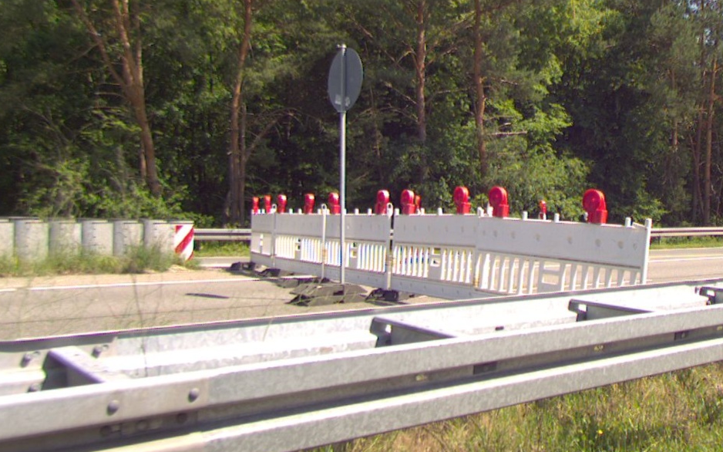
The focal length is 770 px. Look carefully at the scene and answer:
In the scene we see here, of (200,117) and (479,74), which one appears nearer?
(479,74)

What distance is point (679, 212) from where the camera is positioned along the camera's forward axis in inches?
1516

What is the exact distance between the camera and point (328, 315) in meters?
8.08

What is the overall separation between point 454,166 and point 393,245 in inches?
832

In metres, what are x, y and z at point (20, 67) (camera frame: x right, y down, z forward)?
(-12.24, -5.60, 30.37)

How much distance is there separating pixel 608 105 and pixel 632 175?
4332 mm

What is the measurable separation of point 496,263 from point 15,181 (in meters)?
29.9

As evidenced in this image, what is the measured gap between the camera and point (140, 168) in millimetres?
29796

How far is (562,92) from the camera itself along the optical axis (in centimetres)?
3790

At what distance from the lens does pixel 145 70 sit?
3188 cm

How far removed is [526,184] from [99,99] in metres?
17.0

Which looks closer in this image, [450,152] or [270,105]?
[450,152]

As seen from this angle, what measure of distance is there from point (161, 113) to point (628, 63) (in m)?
21.3

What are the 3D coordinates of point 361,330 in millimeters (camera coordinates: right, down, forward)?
(22, 918, 7083)

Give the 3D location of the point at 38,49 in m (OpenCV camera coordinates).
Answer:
(-11.58, -6.23, 30.28)

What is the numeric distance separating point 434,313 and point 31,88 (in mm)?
27764

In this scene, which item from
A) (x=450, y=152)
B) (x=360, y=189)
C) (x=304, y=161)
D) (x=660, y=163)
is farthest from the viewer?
(x=660, y=163)

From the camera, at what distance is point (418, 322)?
24.8 ft

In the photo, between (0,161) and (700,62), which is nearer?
(0,161)

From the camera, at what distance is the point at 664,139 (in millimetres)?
38754

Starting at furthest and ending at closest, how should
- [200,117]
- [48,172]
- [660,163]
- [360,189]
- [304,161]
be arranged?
[200,117] → [660,163] → [304,161] → [360,189] → [48,172]

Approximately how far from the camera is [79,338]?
6866 millimetres

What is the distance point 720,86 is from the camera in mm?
39452
